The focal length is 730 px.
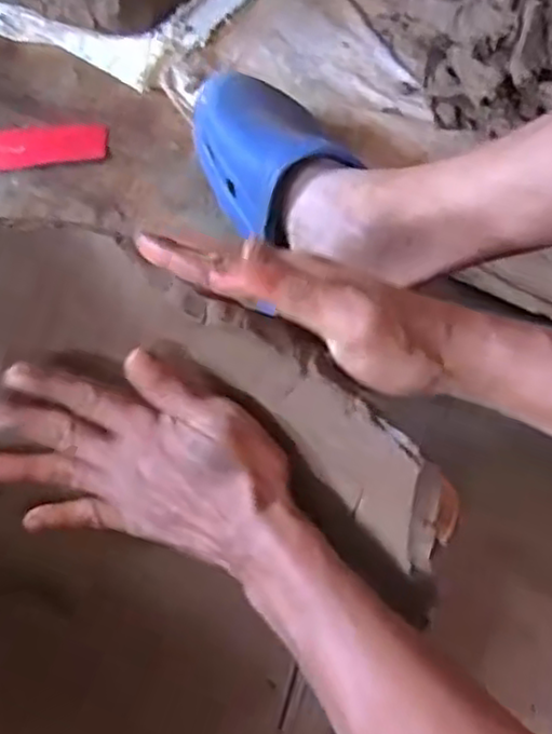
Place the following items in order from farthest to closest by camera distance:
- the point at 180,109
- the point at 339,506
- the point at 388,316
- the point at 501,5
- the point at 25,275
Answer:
the point at 180,109, the point at 501,5, the point at 339,506, the point at 25,275, the point at 388,316

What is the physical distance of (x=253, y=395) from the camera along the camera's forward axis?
43.0 centimetres

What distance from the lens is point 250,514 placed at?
416 mm

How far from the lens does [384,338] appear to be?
34.2 centimetres

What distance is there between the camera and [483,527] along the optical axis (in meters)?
0.533

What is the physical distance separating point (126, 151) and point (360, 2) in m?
0.328

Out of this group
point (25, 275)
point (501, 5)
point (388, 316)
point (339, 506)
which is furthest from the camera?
point (501, 5)

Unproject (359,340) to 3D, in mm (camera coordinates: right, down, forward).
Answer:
(38, -13, 340)

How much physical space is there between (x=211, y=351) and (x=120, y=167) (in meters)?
0.301

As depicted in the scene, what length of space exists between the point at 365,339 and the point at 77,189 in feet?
1.271

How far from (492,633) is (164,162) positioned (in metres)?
0.450

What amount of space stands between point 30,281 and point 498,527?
0.351 meters

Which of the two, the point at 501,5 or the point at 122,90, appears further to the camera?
the point at 122,90

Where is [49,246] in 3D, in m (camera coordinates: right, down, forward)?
(-0.125, -0.066, 0.392)

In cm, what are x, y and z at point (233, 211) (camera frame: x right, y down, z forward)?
(-3.4, -12.6, 57.8)

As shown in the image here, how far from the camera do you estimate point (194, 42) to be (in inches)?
27.76

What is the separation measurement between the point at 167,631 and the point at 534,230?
0.328m

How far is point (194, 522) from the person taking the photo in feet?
1.405

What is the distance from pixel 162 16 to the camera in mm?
709

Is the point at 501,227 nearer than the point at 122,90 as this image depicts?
Yes

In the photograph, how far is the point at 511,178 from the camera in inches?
17.36

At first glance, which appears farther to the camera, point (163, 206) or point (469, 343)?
point (163, 206)

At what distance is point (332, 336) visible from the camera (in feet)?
1.124
